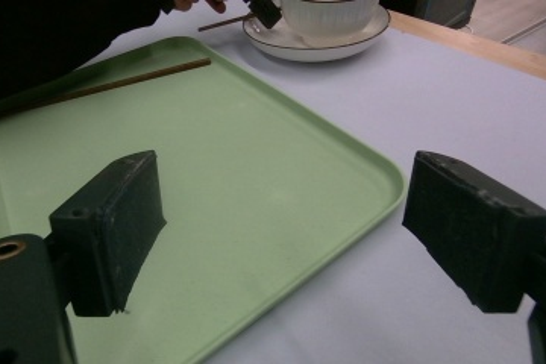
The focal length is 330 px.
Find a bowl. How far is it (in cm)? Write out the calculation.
Position in the image: (323, 20)
Edges: (287, 21), (369, 21)
Size in pixels = 369 - 287 = 82 px
True size ≈ 9.9 cm
Distance = focal length × true size / size in pixels = 330 × 9.9 / 82 = 39.8 cm
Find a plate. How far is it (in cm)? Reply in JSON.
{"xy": [299, 49], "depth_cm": 35.9}
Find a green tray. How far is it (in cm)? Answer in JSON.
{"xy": [279, 190], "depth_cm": 25.3}
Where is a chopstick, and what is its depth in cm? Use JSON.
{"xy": [203, 62], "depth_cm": 40.0}
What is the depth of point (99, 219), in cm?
7.1
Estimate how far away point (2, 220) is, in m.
0.25
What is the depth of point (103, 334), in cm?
18.8
